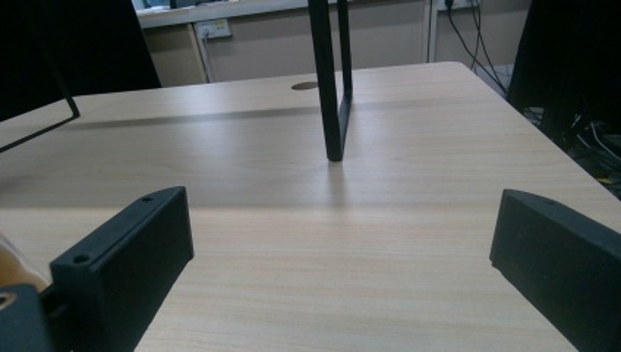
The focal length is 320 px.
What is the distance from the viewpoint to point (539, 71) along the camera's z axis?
45.29 inches

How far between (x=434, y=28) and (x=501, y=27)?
290 mm

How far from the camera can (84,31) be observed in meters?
1.239

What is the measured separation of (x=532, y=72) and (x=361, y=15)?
0.779m

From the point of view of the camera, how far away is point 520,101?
1.220m

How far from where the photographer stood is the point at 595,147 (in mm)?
1172

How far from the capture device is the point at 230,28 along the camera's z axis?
145.6 centimetres

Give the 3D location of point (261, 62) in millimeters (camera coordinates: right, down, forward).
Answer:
(-228, -549, 1514)

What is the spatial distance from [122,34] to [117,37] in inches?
1.00

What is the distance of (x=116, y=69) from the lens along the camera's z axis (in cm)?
136.2

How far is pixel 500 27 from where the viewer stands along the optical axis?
4.698 feet

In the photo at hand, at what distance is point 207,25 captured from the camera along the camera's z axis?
4.783 ft

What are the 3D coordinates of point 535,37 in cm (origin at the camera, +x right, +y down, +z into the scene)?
(80.2, -49.7, 112.0)

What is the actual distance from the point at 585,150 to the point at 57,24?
2015 millimetres

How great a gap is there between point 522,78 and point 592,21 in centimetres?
25.0

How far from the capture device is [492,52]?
1491 millimetres

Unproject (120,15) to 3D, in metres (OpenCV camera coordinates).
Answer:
(-0.799, -0.688, 1.339)
